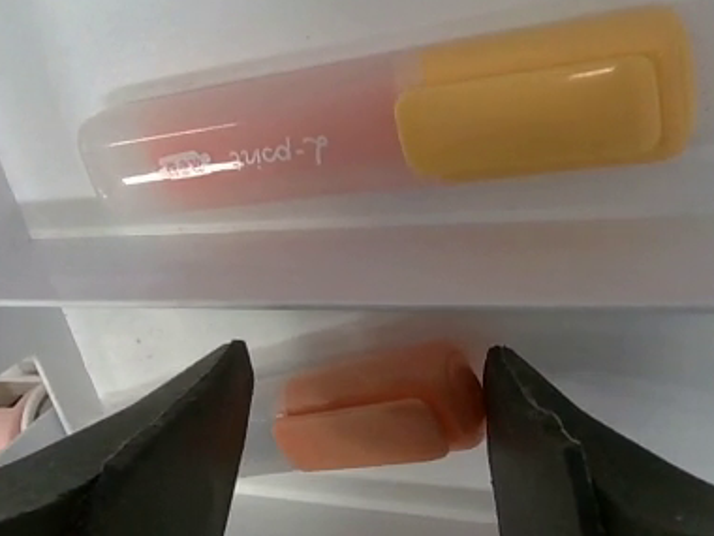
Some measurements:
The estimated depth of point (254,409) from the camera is 7.2 in.
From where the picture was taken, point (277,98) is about 5.6 in away.
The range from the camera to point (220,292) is 6.4 in.
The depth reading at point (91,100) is 6.5 in.
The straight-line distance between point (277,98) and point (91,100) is 1.9 in.
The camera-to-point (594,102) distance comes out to 4.3 in.
